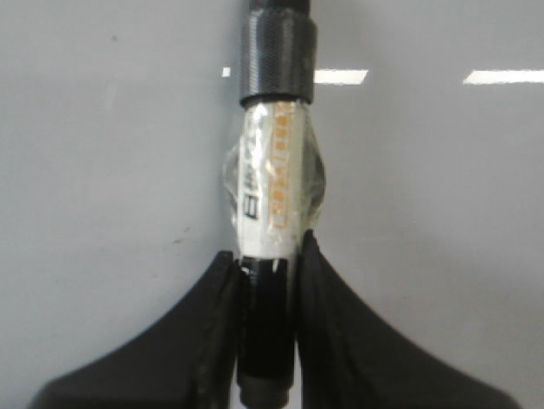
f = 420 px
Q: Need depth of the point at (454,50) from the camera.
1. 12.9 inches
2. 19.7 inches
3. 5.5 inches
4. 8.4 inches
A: 3
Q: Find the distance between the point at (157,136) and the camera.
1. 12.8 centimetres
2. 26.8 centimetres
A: 1
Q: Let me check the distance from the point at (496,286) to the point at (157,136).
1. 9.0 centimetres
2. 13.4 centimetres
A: 2
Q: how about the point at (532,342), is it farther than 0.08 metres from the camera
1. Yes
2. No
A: 1
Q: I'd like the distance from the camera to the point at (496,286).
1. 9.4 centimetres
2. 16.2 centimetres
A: 2
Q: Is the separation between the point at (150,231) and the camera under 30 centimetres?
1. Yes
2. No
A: 1
